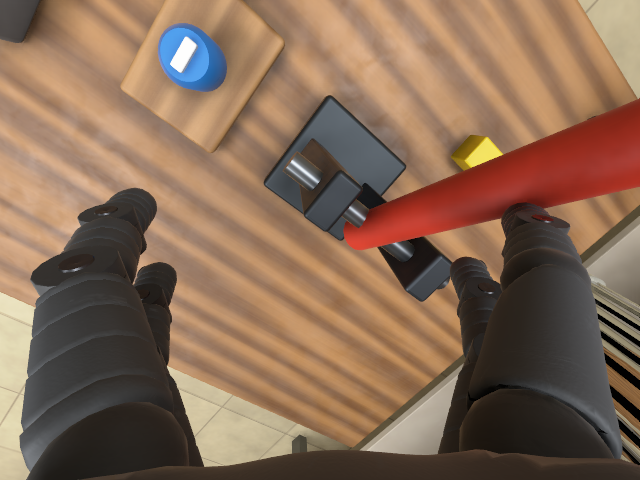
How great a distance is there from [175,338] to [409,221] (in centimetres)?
48.2

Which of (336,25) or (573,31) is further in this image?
(573,31)

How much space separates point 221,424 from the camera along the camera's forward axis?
1747 mm

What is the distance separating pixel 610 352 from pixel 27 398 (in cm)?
74.5

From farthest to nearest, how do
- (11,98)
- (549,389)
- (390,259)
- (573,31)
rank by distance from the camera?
(573,31) > (11,98) > (390,259) > (549,389)

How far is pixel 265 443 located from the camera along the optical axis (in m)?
1.85

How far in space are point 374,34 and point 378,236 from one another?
0.29 meters

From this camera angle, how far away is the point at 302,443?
180.8 centimetres

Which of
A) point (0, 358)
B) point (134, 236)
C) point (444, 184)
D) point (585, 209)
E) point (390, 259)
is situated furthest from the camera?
point (0, 358)

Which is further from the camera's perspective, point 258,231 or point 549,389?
point 258,231

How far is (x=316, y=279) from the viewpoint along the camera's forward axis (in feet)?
1.60

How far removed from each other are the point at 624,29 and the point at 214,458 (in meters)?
2.91

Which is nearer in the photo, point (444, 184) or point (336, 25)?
point (444, 184)

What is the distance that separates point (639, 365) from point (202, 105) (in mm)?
767

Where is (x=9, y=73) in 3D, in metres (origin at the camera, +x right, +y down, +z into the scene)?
(-0.354, -0.190, 0.339)

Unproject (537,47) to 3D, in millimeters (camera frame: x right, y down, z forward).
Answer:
(278, -246, 381)

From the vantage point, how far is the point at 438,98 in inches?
15.50

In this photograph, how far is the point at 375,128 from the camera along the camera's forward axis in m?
0.40

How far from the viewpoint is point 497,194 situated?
127mm

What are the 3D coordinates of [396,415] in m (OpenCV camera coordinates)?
(0.480, 1.101, 1.866)

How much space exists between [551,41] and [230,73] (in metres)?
0.41

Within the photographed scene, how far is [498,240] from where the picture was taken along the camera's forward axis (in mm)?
490

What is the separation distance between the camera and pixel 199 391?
1.63 metres
